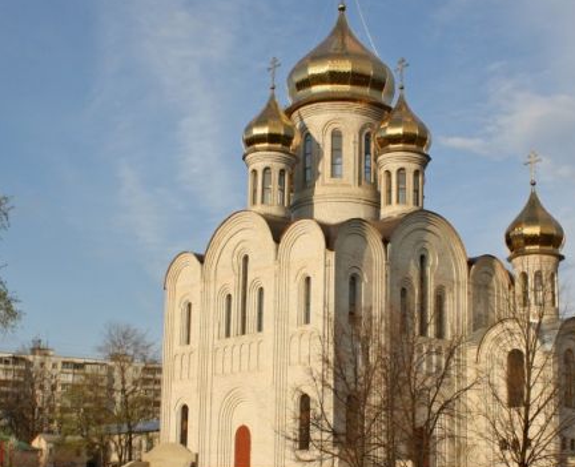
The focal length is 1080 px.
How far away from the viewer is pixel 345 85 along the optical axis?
149ft

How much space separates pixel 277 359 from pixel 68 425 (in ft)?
70.5

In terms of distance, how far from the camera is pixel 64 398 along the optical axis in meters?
60.8

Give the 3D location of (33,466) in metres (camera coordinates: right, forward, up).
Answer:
(-12.65, 54.29, -11.64)

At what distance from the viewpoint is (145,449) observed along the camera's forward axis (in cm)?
6172

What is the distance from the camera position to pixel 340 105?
45464 mm

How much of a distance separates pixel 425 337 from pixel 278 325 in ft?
18.2

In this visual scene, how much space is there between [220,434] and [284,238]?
7917mm

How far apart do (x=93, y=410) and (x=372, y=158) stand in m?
21.3

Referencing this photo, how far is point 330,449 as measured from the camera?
36.1 metres

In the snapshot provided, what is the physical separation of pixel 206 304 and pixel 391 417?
18.6m

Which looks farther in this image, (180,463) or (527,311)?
(180,463)

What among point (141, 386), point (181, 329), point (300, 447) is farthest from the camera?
point (141, 386)

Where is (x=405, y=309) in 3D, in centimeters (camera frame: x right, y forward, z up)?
(411, 3750, -265)

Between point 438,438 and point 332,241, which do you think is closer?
point 438,438

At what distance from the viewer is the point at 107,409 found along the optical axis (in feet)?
189

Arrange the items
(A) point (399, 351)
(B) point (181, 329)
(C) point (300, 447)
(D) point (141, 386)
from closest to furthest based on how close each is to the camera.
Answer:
1. (A) point (399, 351)
2. (C) point (300, 447)
3. (B) point (181, 329)
4. (D) point (141, 386)

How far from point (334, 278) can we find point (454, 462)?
7937 mm

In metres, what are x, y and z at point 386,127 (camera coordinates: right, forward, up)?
(4.08, 44.44, 4.38)

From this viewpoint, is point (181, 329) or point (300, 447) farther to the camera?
point (181, 329)

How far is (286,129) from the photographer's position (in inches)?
1751

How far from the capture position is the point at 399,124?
4417cm

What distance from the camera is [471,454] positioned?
4002 centimetres
